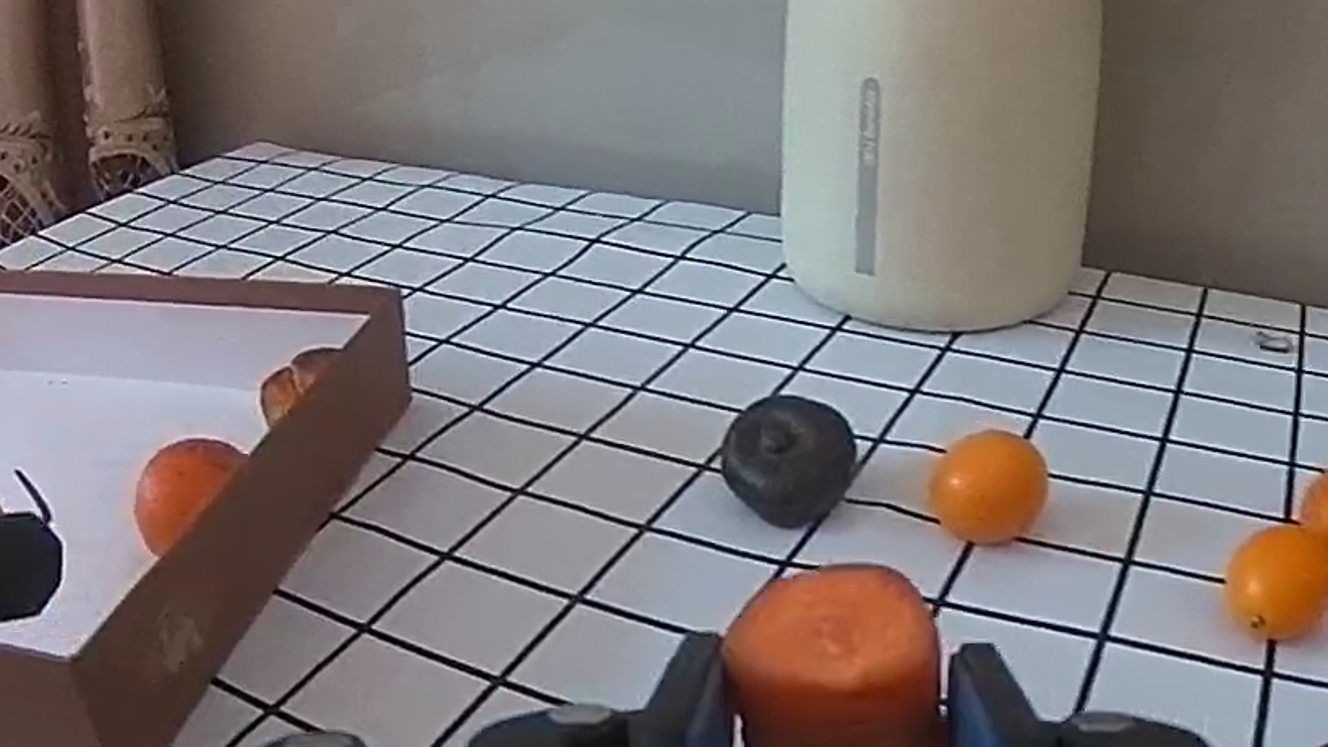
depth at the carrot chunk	5 inches.
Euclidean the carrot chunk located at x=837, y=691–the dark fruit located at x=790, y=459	9 inches.
